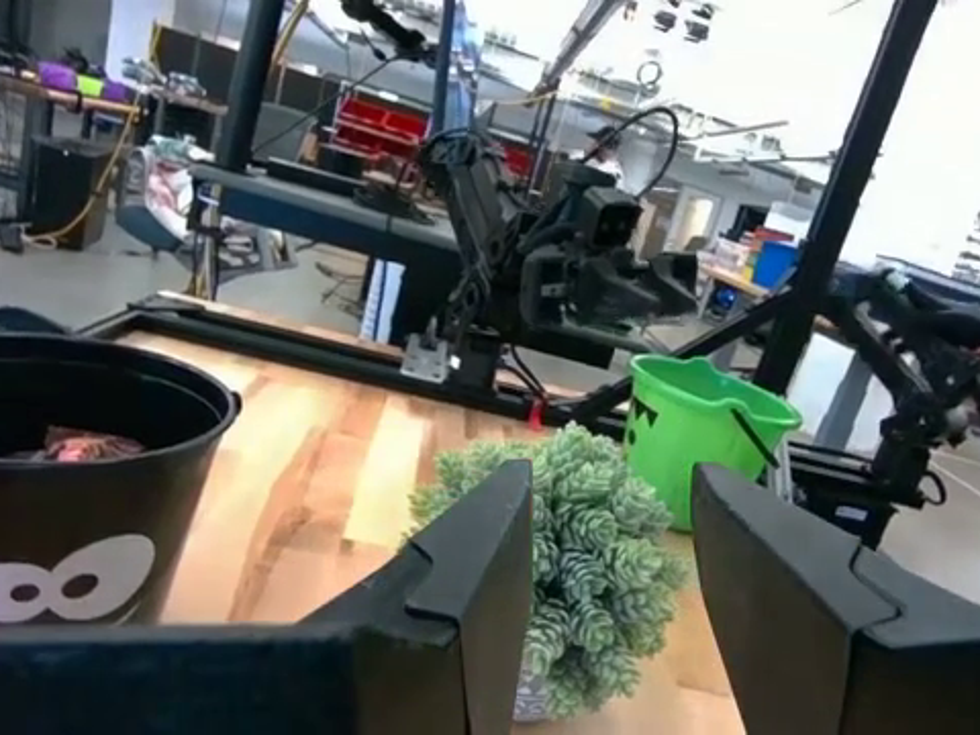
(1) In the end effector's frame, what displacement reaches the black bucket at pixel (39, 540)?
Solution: 0.206 m to the left, then 0.088 m down, then 0.114 m forward
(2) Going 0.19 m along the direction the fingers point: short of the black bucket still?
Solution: no
